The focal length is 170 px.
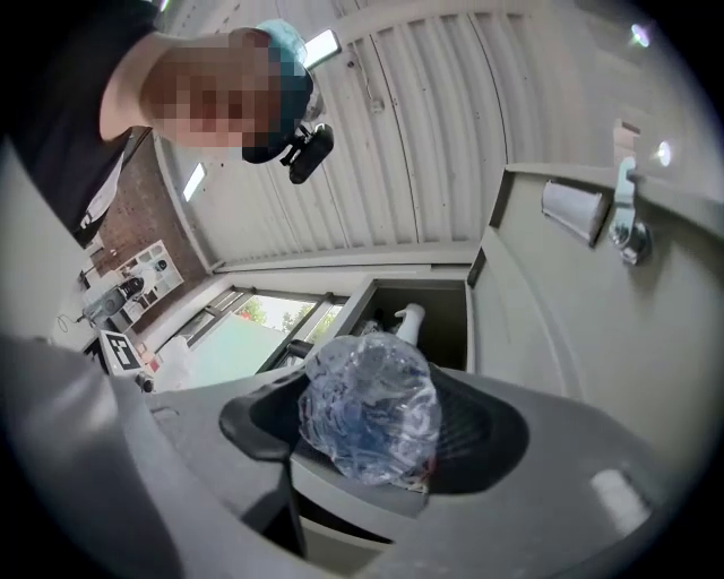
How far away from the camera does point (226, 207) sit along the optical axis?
89.30 inches

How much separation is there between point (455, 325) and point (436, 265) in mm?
973

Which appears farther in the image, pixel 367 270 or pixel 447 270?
pixel 367 270

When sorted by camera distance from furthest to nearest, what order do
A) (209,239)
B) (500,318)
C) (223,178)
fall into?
(209,239) → (223,178) → (500,318)

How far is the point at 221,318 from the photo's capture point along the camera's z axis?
2133mm

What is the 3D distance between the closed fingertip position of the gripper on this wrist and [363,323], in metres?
0.323

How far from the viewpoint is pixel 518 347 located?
126mm

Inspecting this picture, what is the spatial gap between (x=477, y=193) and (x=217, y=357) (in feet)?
9.608

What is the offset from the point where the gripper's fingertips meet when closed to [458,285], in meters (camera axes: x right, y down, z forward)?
(0.234, -0.057, 0.280)

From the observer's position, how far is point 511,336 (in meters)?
0.141

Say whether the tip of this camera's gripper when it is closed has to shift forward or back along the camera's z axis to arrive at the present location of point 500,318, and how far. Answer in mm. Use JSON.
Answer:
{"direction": "forward", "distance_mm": 84}

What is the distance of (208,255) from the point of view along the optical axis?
338.4 cm

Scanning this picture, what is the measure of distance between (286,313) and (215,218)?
2685 millimetres

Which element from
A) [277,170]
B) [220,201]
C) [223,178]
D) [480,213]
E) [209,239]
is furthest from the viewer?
[209,239]

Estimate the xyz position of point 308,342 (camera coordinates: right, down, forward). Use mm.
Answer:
(-518, 501, 1477)

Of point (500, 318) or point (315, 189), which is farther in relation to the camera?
point (315, 189)

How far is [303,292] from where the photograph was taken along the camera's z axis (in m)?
2.104

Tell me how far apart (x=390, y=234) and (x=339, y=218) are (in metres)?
0.547

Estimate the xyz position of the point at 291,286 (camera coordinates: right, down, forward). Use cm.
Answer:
(-97.6, -0.5, 215.7)

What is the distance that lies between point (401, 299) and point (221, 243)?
4.241m

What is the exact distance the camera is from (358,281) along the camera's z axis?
1600 mm

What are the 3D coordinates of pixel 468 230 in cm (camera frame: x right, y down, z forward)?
(83.5, -46.0, 122.7)

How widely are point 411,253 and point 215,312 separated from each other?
3.202 m

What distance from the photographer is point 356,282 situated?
1615 mm

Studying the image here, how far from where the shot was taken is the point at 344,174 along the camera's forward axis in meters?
1.364

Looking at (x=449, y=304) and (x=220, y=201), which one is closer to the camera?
(x=449, y=304)

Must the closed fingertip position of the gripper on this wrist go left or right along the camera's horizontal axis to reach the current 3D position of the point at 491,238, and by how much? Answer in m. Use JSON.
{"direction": "right", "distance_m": 0.232}
